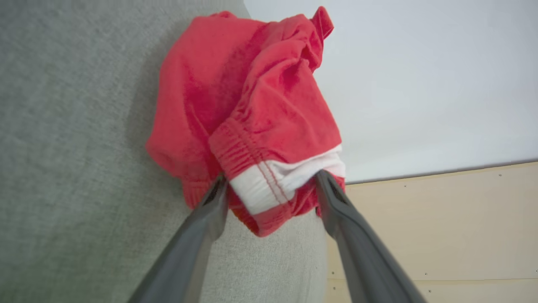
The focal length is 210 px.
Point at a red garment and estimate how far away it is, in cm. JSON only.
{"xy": [245, 125], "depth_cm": 9.4}
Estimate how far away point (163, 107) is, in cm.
9.4
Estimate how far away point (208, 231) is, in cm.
7.3
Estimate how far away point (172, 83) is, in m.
0.097
